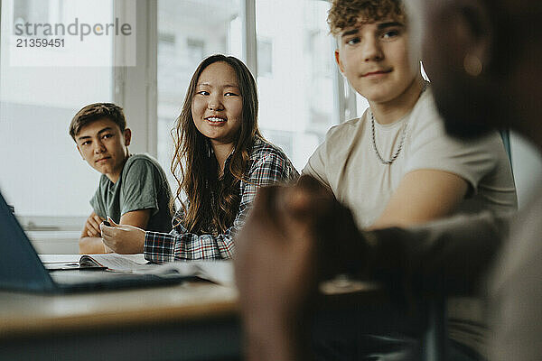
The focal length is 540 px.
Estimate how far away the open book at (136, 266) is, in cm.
81.4
